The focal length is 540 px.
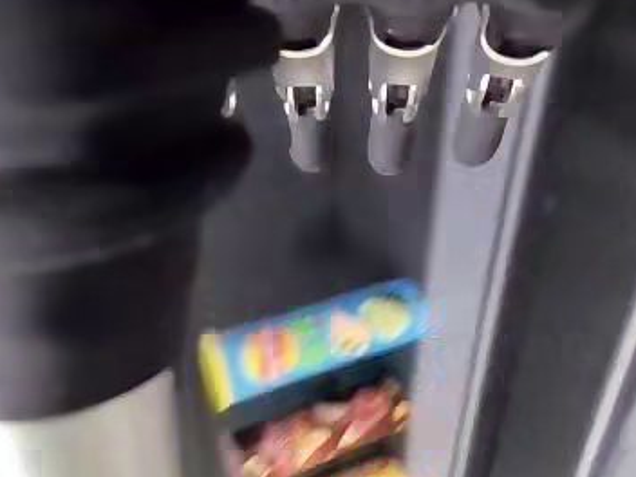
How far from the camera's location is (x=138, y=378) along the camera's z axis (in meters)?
0.064

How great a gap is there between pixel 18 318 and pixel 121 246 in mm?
13

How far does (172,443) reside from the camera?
0.074 meters

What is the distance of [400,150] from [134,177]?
0.146 m

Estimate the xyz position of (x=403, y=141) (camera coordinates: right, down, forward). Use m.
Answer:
(0.029, -0.032, 0.185)

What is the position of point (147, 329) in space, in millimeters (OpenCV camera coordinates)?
(-20, 10, 62)

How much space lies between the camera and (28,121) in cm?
4.5

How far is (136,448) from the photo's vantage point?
67mm

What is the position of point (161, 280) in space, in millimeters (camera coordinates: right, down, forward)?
(-18, 5, 61)

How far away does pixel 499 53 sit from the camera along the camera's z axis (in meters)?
0.116

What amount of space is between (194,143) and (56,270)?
0.060ft

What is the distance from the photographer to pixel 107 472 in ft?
0.214

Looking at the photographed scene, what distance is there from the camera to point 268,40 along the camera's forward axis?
6.2 centimetres

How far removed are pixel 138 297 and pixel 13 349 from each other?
0.013 metres

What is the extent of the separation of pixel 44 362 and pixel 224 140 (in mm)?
30

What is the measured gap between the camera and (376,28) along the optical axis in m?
0.124

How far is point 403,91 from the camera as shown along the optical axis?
154mm
